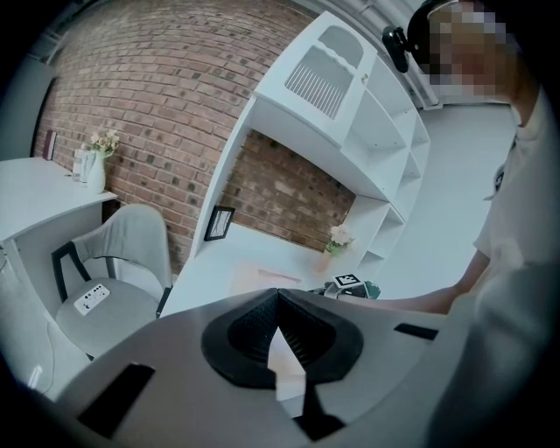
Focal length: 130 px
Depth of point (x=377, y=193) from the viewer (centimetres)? 53.3 centimetres
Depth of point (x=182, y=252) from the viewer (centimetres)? 66.2 centimetres
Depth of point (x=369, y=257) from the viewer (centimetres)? 78.4 centimetres
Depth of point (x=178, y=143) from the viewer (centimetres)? 48.2 centimetres
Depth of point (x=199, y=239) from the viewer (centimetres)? 39.1 centimetres
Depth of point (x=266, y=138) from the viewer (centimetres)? 58.5 centimetres
